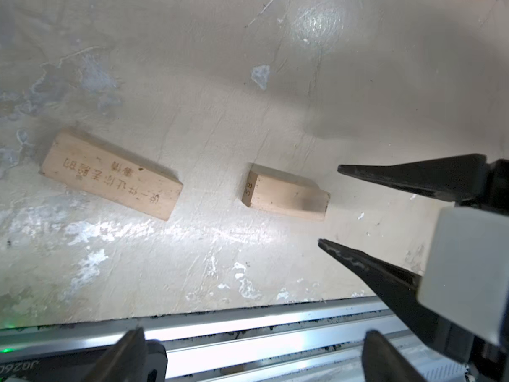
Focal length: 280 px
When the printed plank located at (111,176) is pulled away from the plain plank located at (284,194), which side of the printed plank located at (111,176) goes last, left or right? right
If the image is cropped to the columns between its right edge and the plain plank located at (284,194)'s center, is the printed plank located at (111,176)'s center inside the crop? no
